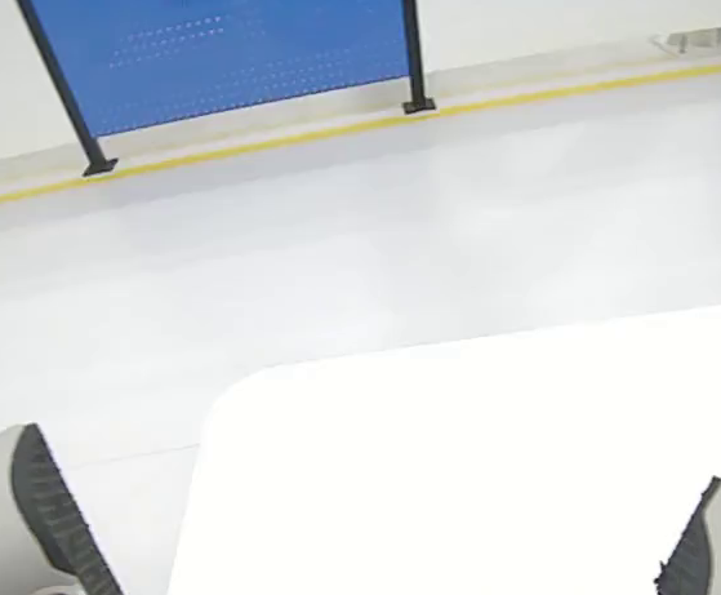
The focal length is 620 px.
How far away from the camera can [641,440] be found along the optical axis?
0.35 meters

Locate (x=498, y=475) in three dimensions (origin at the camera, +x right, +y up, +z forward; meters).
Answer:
(0.082, -0.103, 0.352)

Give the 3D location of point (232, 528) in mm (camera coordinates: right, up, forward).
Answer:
(-78, -136, 354)

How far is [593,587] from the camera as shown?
10.94 inches

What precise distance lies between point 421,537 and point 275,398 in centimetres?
17.1

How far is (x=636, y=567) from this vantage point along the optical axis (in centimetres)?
28.3

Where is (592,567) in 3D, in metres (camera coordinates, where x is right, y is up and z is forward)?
(0.118, -0.133, 0.288)

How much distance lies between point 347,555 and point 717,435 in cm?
22.8

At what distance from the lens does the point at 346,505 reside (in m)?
0.35

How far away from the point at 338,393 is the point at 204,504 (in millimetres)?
123

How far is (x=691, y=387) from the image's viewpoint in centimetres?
38.3

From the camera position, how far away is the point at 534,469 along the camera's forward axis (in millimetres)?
350

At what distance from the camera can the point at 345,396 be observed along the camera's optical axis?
1.434 ft

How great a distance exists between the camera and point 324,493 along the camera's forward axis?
36.5cm

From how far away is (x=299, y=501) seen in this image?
1.191ft
